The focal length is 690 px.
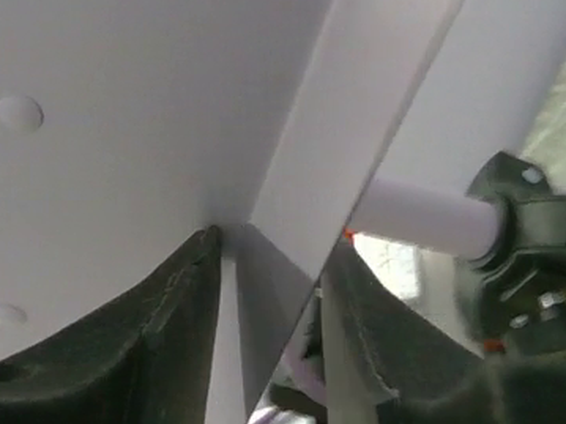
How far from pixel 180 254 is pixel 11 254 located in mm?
65

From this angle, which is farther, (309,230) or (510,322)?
(510,322)

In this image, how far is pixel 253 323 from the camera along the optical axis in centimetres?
15.3

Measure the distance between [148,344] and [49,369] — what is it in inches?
0.54

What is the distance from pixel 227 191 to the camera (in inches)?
6.14

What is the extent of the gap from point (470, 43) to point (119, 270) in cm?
64.9

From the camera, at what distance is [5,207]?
162 millimetres

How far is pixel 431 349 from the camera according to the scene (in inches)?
3.29

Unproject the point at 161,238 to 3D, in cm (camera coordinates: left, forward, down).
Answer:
(2.9, 16.5, 0.6)

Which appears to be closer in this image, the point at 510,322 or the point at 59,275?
the point at 59,275

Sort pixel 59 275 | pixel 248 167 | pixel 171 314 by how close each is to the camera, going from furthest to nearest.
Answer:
pixel 59 275, pixel 248 167, pixel 171 314

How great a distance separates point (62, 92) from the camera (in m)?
0.14

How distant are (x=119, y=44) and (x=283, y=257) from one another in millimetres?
54

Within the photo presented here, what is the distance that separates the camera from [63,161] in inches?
6.00

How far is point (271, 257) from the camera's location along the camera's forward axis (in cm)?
14.8

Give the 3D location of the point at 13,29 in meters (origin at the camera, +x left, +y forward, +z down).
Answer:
(0.053, 0.133, -0.036)

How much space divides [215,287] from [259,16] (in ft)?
0.18

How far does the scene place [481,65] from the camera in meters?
0.75

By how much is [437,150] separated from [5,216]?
65.1 cm

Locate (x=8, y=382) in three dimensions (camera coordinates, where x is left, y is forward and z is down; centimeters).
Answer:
(2.8, 7.1, 1.7)

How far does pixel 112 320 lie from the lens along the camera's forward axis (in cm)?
9.5

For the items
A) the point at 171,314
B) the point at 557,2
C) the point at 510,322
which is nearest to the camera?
the point at 171,314
